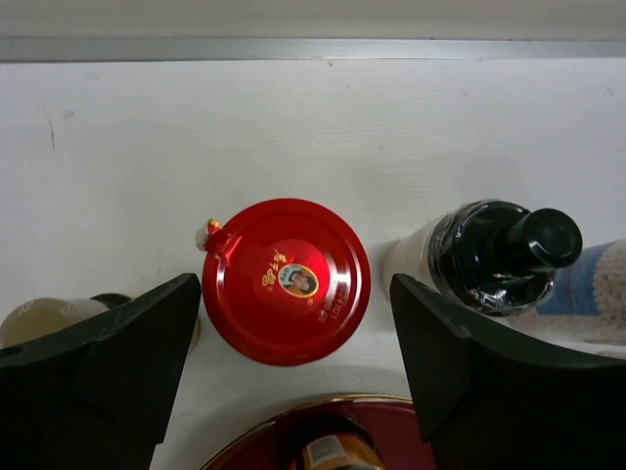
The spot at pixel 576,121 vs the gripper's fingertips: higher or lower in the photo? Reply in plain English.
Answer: The spot at pixel 576,121 is higher in the photo.
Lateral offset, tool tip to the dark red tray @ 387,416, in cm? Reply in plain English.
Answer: Lining my fingers up with the dark red tray @ 387,416 takes a sideways move of 6.2 cm right.
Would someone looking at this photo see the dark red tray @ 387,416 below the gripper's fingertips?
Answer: Yes.
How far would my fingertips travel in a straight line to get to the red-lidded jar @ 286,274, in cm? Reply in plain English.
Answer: The Euclidean distance from the gripper fingertips to the red-lidded jar @ 286,274 is 0.5 cm.
